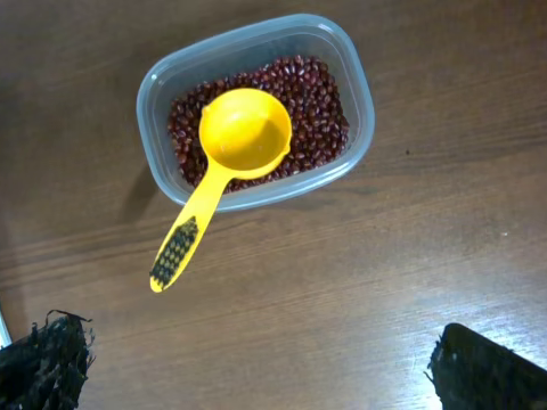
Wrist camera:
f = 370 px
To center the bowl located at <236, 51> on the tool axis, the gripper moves 2.2 centimetres to the left and 6.1 centimetres up.
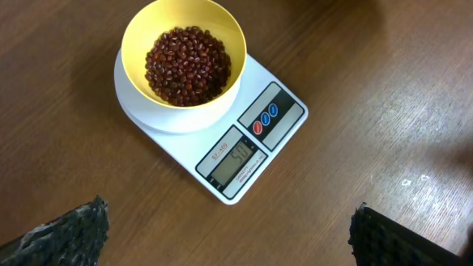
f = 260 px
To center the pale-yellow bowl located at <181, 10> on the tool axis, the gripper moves 5.5 centimetres to the left and 6.1 centimetres up.
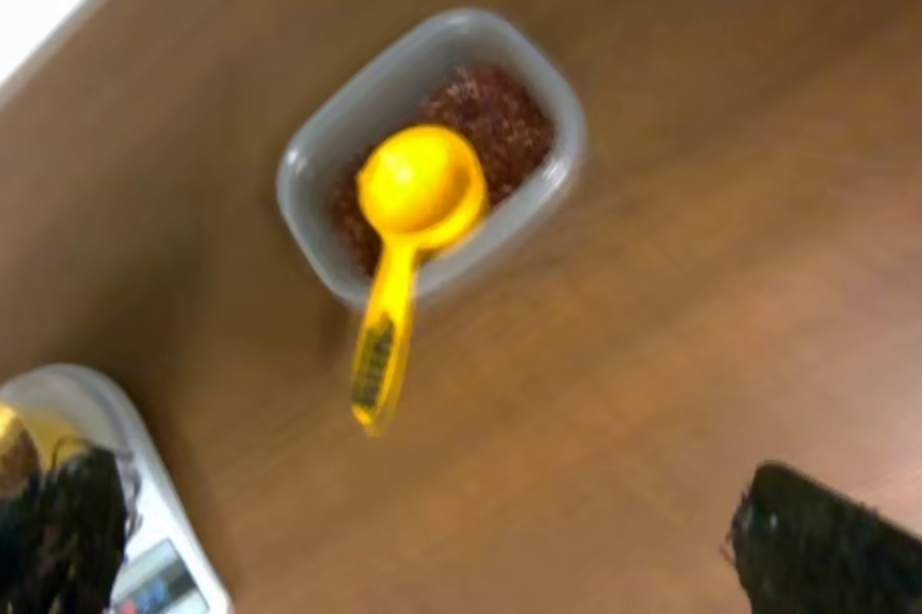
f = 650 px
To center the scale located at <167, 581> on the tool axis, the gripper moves 17.7 centimetres to the left and 29.6 centimetres down.
